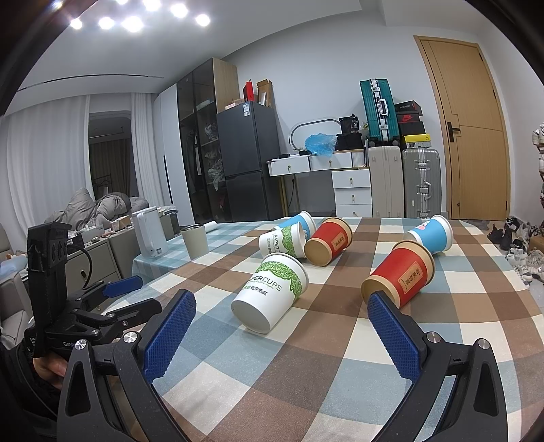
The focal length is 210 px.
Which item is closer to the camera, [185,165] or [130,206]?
[130,206]

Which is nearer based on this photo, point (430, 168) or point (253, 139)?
point (430, 168)

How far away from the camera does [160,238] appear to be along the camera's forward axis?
905mm

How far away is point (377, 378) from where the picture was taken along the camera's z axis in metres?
0.14

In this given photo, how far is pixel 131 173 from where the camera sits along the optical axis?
348.7 cm

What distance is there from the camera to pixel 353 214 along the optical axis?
6.474ft

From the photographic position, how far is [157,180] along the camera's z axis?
302.7 centimetres

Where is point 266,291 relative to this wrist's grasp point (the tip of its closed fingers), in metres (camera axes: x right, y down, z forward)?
(-0.018, 0.028, 0.103)

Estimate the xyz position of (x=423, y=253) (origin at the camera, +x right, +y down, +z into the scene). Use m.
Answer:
(0.185, 0.024, 0.224)

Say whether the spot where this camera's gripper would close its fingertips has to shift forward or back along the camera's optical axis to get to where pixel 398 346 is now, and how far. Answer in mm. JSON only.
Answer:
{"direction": "back", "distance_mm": 61}

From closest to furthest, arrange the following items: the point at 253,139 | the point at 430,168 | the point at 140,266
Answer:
the point at 140,266 < the point at 430,168 < the point at 253,139

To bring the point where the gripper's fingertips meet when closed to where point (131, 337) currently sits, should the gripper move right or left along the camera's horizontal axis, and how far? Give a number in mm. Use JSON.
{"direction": "left", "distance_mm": 63}

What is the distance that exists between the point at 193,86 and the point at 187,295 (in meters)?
3.36

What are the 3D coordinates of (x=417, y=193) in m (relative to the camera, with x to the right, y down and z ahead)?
(1.235, -0.374, 1.571)

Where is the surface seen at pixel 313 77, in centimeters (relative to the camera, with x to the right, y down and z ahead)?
(39.4, -188.8, 196.7)

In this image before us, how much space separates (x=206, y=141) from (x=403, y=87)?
258.1 centimetres

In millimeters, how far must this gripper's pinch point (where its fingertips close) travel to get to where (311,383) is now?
109

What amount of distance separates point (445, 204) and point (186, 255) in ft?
8.23

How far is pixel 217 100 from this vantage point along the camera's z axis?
87.50 inches

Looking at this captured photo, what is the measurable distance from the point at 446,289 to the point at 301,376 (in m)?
0.24

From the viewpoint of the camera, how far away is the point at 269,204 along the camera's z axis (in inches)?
91.16

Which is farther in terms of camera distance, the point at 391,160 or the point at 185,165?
the point at 185,165

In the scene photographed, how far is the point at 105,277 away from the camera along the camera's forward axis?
0.83 metres

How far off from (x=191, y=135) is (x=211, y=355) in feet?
10.19

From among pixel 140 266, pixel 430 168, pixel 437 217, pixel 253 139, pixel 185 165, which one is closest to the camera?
pixel 437 217

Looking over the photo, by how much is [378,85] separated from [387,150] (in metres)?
0.70

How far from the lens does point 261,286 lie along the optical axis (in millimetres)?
235
